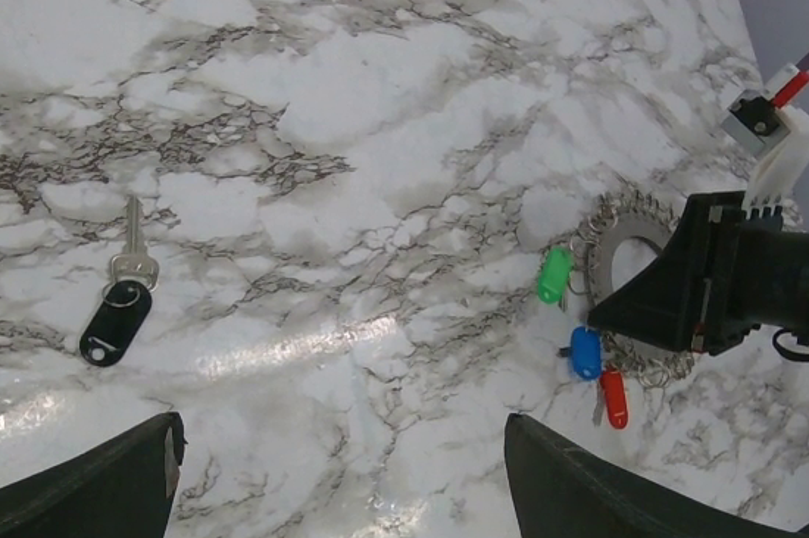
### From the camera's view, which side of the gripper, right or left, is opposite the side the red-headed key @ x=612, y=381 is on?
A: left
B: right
A

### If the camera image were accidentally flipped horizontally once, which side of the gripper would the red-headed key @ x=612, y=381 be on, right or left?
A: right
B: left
B

